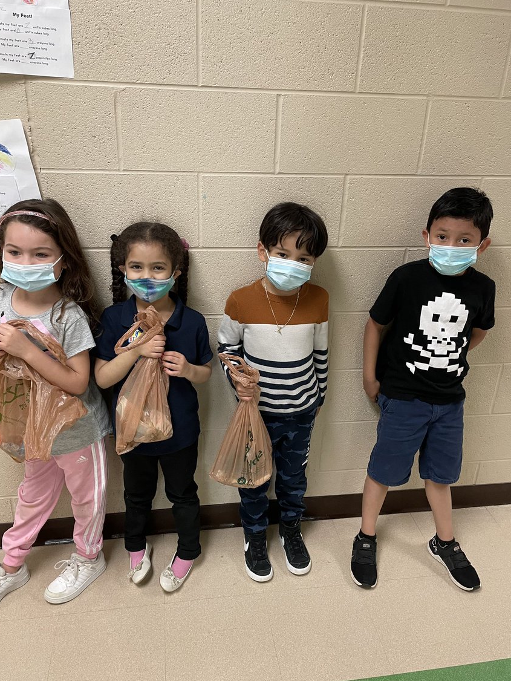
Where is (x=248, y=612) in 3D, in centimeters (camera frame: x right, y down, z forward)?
(-3, 96, 174)

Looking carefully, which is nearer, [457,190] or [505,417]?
[457,190]

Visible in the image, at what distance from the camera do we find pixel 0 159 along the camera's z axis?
4.93 ft

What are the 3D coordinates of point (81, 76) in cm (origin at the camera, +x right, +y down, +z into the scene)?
(-50, -76, 145)

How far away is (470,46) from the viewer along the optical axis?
157 centimetres

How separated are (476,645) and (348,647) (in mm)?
436

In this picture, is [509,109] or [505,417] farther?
[505,417]

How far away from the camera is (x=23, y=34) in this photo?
1.39m

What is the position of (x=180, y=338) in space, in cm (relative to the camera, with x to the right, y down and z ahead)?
(-24, -1, 161)

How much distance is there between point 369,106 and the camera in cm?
160

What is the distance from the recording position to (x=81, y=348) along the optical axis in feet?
5.04

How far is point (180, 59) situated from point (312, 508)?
1755mm

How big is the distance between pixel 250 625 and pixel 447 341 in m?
1.19

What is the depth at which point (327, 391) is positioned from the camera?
6.45 feet

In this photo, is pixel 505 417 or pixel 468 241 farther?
pixel 505 417

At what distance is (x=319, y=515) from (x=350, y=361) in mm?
733

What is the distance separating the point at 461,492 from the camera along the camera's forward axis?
224 cm

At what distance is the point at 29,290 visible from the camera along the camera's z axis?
1456 millimetres

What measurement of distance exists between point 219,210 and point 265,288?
29 cm

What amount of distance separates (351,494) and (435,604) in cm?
52

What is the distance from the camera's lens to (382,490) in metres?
1.94
